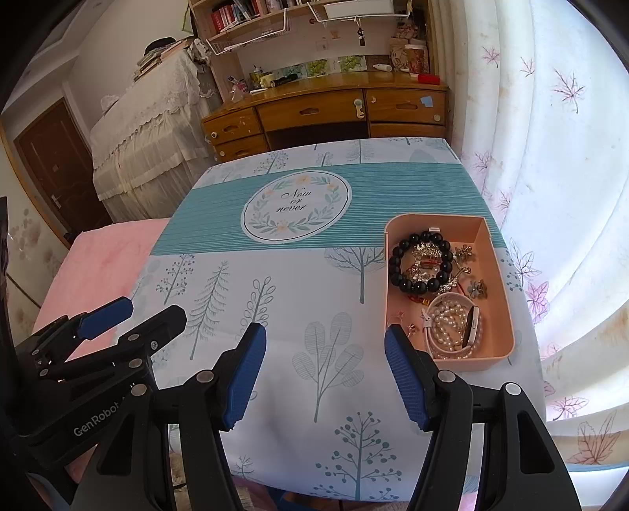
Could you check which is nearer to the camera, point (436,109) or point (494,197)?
point (494,197)

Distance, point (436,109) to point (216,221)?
~936 millimetres

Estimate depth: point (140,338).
~93 millimetres

